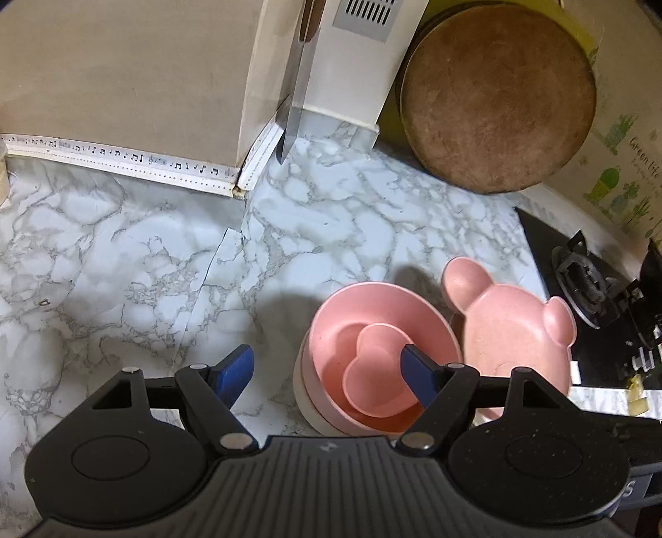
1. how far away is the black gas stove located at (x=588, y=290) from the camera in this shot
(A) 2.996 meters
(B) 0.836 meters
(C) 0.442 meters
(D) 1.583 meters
(C)
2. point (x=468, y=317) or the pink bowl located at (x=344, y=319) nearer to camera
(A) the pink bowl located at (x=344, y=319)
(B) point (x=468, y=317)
(A)
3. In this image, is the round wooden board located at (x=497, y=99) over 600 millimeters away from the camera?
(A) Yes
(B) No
(B)
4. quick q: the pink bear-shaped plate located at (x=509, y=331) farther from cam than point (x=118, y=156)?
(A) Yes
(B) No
(A)
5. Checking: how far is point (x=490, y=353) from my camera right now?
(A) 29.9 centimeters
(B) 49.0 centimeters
(A)
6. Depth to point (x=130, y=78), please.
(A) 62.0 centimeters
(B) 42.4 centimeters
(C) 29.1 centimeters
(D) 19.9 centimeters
(D)
